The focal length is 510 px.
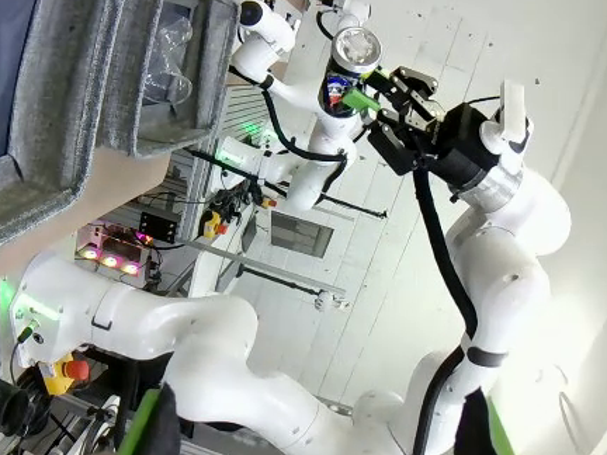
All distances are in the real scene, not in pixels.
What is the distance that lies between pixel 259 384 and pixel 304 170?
1062 mm

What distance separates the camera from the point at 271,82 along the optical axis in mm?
1378

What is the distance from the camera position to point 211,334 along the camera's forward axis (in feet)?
2.47

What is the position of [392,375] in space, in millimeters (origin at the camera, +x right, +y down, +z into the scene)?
(754, 1232, 4113)

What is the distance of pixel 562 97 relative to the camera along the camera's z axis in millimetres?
3200

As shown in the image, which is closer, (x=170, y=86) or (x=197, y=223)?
(x=170, y=86)

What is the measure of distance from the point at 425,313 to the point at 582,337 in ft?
4.97

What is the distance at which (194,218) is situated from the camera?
6.138 feet

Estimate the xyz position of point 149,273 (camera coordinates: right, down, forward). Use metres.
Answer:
(-0.743, 0.213, 2.386)

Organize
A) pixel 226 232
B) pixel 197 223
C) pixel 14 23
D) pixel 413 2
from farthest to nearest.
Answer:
pixel 413 2, pixel 226 232, pixel 197 223, pixel 14 23

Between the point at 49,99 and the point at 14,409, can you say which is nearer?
the point at 49,99

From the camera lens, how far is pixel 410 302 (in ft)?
12.69

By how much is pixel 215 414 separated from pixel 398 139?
1.524ft

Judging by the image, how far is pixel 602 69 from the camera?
3.04 meters

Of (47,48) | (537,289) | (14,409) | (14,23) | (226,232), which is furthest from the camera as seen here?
(226,232)

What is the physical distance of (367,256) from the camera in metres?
3.79

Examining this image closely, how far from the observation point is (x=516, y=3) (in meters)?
3.05

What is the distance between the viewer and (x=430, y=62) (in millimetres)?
3316

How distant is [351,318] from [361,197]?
100.2 centimetres

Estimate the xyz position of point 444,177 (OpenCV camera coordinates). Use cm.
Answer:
(16.5, -6.0, 58.2)

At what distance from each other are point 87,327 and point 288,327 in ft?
11.26

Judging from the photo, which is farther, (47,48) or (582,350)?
(582,350)

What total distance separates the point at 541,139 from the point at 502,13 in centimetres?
92.5
